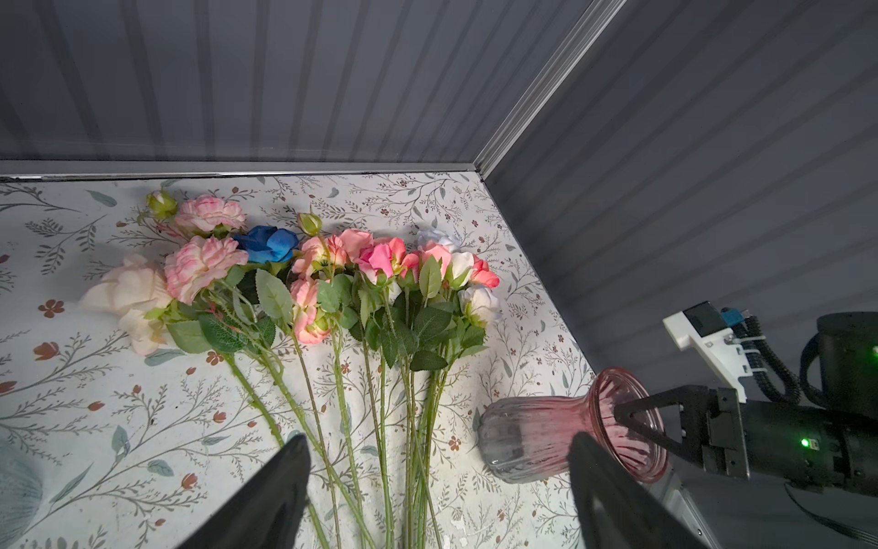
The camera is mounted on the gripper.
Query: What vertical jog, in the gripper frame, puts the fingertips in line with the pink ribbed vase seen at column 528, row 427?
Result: 231 mm down
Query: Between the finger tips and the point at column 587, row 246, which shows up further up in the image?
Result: The point at column 587, row 246
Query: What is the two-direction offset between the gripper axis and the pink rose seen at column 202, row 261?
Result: 238 mm to the left, 42 mm down
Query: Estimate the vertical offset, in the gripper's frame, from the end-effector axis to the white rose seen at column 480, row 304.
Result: 177 mm down
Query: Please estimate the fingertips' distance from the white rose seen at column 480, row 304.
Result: Approximately 413 mm
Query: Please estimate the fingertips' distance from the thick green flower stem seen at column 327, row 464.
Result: Approximately 303 mm
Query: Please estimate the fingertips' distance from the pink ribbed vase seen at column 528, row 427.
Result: Approximately 319 mm
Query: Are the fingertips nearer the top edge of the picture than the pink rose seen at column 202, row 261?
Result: No
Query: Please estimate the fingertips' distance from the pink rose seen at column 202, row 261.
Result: Approximately 332 mm
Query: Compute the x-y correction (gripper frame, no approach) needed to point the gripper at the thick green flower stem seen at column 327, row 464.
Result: 119 mm to the left, 233 mm down
